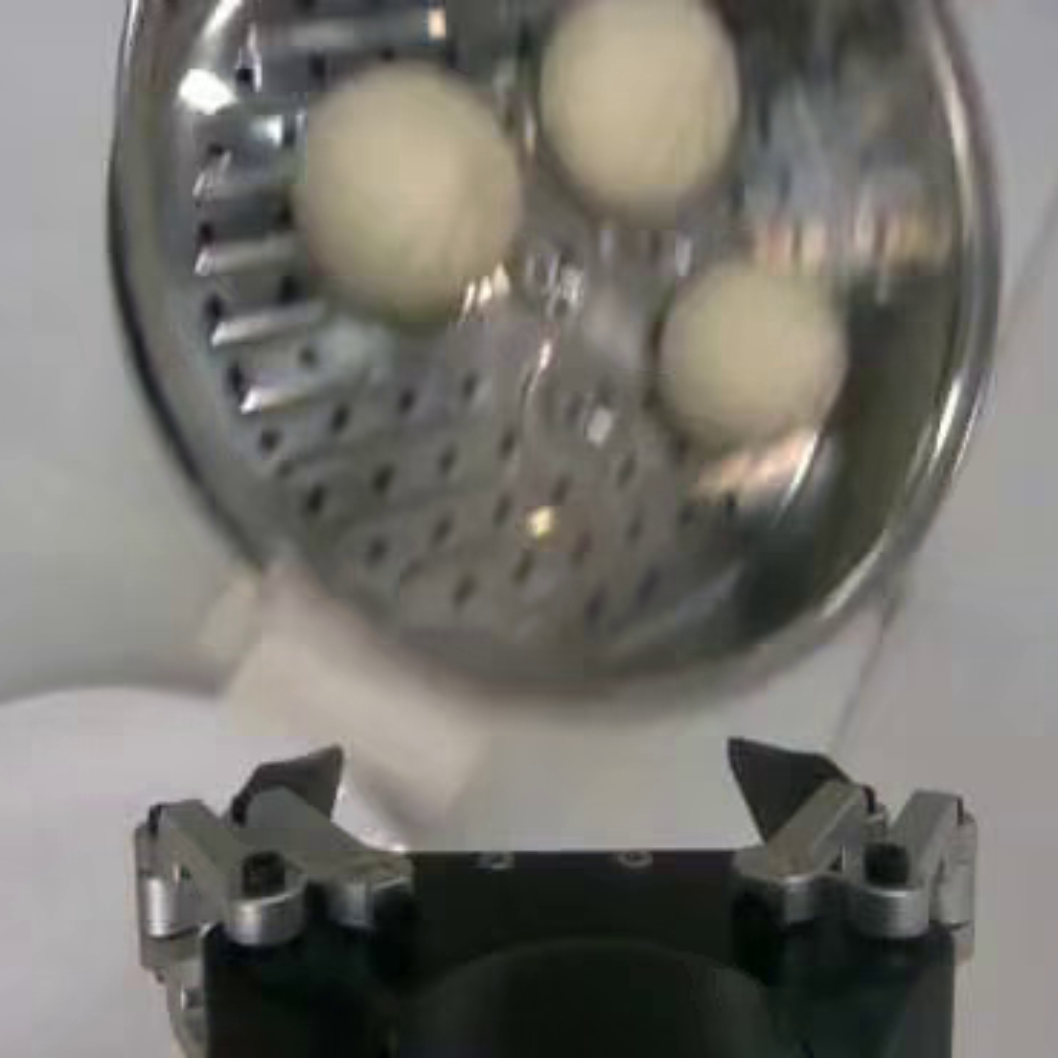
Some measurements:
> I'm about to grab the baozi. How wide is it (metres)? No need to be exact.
0.07 m
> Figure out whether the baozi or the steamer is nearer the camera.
the baozi
